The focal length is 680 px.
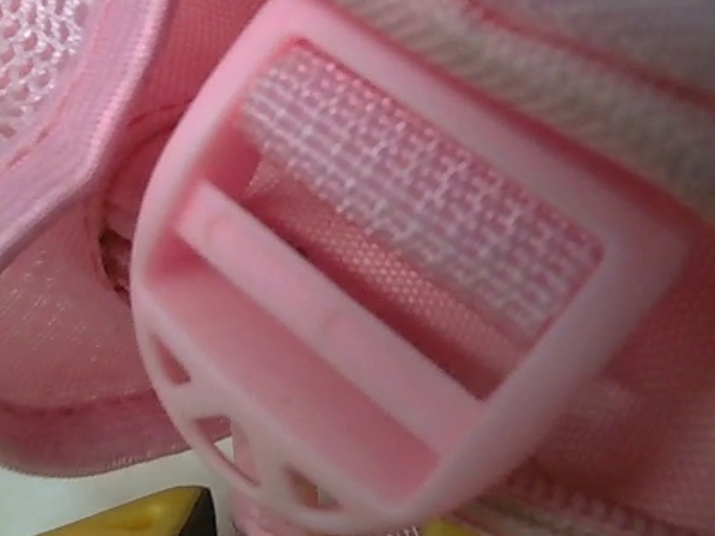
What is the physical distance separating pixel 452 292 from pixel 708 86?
2.1 cm

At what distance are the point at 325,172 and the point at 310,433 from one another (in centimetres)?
2.1

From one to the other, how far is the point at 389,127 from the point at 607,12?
1.7cm

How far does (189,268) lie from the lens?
0.059 m

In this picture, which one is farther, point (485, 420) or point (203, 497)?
point (203, 497)

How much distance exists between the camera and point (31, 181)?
6.0 centimetres

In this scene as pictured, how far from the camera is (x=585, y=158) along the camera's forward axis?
0.158 feet

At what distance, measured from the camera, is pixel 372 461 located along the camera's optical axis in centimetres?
5.4

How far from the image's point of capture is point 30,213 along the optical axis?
0.059m

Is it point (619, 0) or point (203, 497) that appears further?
point (203, 497)

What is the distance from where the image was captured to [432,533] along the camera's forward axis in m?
0.088

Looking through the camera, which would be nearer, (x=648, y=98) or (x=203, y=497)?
(x=648, y=98)

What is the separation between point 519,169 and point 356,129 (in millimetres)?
12

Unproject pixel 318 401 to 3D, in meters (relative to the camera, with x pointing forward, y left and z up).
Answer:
(0.055, 0.003, -0.011)

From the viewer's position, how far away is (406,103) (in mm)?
51

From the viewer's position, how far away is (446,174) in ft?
0.165

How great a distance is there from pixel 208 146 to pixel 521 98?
0.025 m

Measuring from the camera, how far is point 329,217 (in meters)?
0.056

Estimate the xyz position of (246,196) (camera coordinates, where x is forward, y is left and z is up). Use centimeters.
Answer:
(5.8, 1.0, 0.6)

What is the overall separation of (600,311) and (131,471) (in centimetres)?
8.3

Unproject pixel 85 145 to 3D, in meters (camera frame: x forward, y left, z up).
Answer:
(0.059, 0.024, 0.011)
